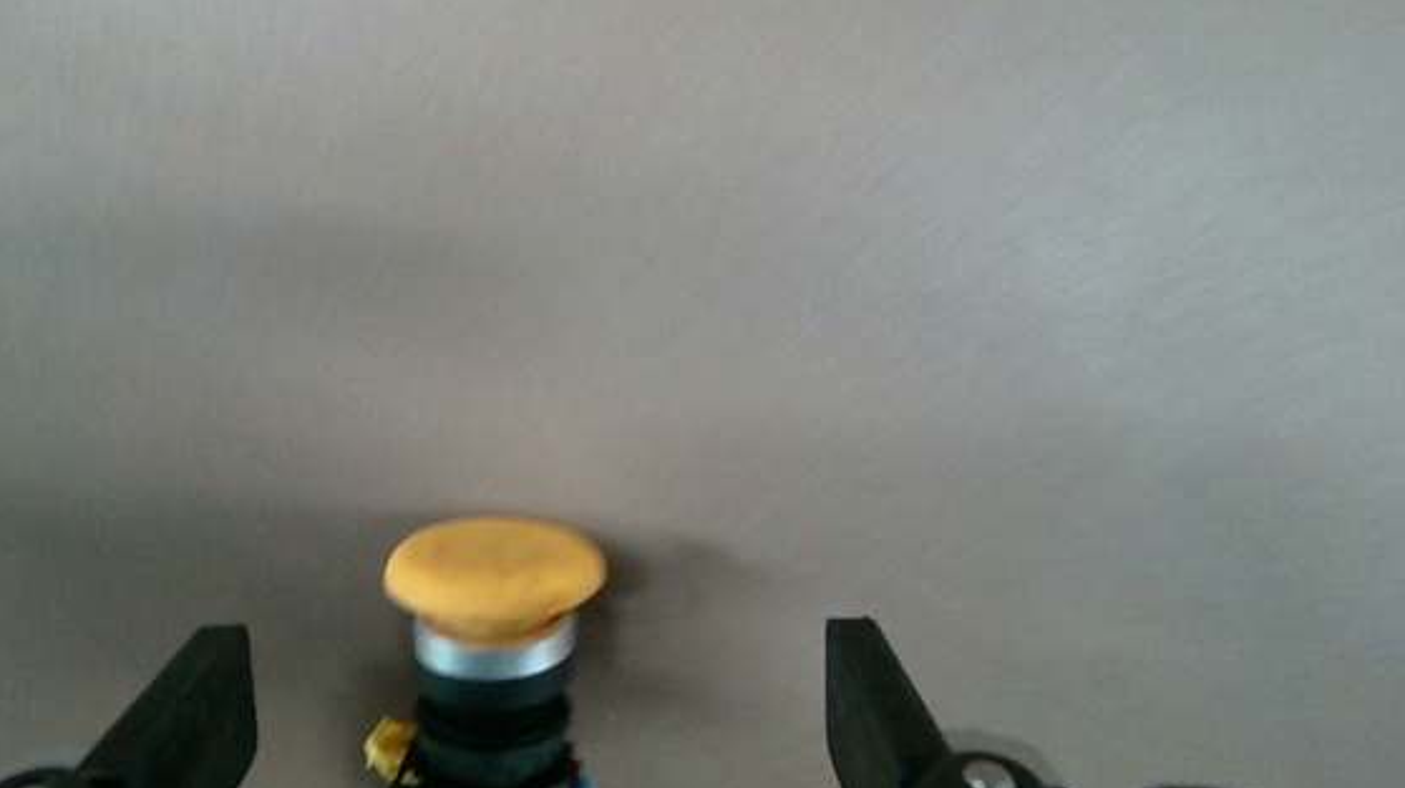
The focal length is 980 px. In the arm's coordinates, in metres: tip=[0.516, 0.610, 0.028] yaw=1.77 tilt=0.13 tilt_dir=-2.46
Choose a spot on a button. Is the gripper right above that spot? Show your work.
Button: at (494, 683)
Spot straight below the gripper: (544, 623)
Gap right in the picture ≈ -0.008 m
Gap up in the picture ≈ -0.010 m
Picture right, in the arm's axes = (cos(yaw), sin(yaw)) = (cos(1.77), sin(1.77)) = (-0.198, 0.980)
Picture up, in the arm's axes = (-sin(yaw), cos(yaw)) = (-0.980, -0.198)
Move = gap right × picture right + gap up × picture up = -0.008 × (-0.198, 0.980) + (-0.010) × (-0.980, -0.198) = (0.011, -0.006) m
Goal = tip + move = (0.516, 0.610) + (0.011, -0.006) = (0.527, 0.604) m
Length of the move = √(0.011² + (-0.006)²) = 0.013 m
Lined up (within 0.02 m)? 0.013 < 0.02, so yes
